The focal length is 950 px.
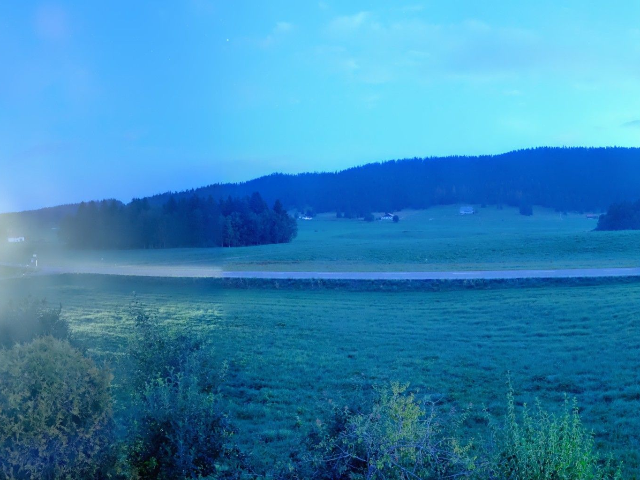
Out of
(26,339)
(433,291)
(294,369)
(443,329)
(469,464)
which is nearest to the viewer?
(469,464)

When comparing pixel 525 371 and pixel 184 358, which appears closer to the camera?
pixel 184 358

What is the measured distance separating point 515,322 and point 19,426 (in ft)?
71.2

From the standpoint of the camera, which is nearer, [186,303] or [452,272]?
[186,303]

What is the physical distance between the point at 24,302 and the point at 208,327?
12.7m

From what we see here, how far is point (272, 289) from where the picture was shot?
3752 cm

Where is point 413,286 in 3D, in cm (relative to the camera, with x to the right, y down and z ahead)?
(335, 179, 3739)

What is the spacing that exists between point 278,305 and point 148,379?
59.9ft

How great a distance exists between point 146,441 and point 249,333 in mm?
15027

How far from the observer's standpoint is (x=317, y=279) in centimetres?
3831

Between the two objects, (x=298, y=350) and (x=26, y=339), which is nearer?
(x=26, y=339)

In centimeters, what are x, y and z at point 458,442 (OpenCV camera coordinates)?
(159, 245, 1178)

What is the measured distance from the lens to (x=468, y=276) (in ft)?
128

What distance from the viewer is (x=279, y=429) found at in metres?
16.6

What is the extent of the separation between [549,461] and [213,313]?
67.5 feet

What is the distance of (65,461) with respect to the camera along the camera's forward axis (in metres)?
9.69

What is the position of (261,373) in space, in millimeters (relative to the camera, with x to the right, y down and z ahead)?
(-1436, 2964, 21109)

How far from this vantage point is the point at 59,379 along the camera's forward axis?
9.69 metres

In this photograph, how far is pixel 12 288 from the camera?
92.8ft

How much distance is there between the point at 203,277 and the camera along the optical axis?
39708 millimetres

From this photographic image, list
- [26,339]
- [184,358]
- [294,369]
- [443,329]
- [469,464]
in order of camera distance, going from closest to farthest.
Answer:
[469,464] < [26,339] < [184,358] < [294,369] < [443,329]

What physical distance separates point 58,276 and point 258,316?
52.7ft

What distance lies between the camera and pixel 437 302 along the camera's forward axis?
111 ft
